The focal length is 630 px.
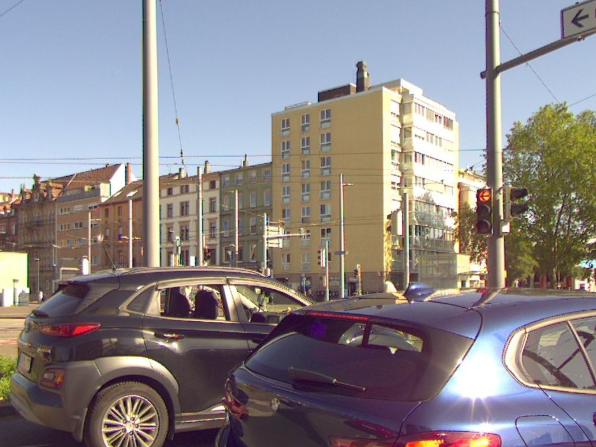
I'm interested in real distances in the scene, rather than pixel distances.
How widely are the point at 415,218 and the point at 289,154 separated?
668 inches

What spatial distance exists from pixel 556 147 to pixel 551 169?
3.66 m

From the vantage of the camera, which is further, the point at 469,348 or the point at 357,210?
the point at 357,210

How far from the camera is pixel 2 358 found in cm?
924

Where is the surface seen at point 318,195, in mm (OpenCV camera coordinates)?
(2349, -3175, 75507)

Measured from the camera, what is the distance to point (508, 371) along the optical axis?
3904mm

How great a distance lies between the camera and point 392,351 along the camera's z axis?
3.01 meters

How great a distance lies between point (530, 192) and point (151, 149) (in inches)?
2662

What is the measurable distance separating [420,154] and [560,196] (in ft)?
52.6

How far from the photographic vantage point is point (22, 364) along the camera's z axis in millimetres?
4931

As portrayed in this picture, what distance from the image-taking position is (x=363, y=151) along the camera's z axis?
72381 mm

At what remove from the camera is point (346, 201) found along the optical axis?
240ft

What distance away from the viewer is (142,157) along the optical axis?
9.59 metres

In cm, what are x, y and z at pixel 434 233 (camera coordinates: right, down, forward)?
(1645, 127, 7866)

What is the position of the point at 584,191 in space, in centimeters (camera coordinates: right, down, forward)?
(2721, -286, 6389)

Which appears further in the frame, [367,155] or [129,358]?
[367,155]

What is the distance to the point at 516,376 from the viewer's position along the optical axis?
3.88 meters

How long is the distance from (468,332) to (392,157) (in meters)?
72.4

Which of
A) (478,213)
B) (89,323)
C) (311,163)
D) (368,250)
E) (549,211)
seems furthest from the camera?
(311,163)

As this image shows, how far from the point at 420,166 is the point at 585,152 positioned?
59.0 feet

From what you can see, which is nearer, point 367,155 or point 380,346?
point 380,346

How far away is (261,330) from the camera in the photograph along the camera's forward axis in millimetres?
3229

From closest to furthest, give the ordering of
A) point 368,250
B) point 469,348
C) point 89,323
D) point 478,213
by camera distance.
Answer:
point 469,348
point 89,323
point 478,213
point 368,250
